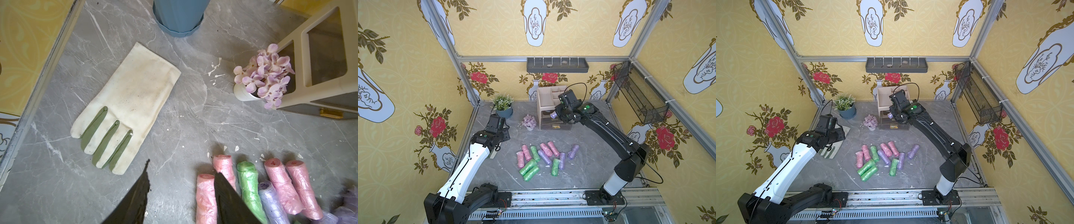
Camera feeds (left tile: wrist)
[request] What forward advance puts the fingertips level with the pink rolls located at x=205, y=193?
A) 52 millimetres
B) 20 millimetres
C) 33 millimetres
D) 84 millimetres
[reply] D
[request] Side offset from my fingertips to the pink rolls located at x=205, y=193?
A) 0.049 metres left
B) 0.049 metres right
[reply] B
